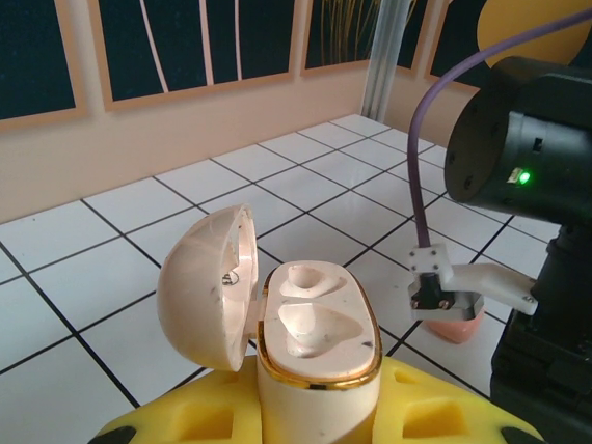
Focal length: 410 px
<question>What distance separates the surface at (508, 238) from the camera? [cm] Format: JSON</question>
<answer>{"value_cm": 54.0}</answer>
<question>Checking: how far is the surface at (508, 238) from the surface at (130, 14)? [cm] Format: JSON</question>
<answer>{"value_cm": 53.7}</answer>
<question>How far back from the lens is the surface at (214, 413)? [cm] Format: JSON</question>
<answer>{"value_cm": 7.1}</answer>
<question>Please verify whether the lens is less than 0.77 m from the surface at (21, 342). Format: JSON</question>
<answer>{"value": true}</answer>
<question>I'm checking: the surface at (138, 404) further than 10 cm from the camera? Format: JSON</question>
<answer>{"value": true}</answer>
